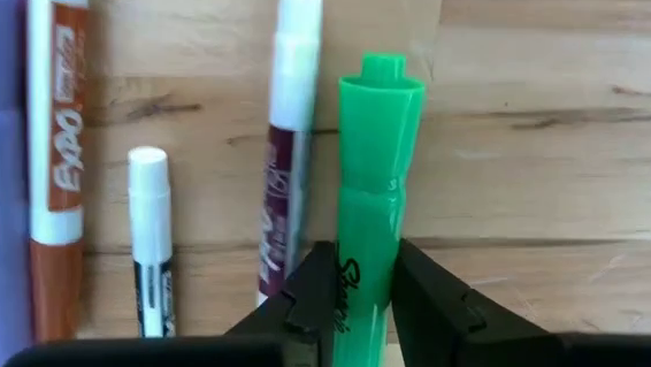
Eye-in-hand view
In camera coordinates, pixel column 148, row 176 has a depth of 8.6 centimeters.
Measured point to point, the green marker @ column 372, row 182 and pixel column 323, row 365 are 3.7 centimeters apart.
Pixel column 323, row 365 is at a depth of 6.9 centimeters.
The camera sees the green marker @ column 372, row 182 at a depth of 7.7 centimeters.
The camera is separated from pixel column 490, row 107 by 8.5 centimeters.
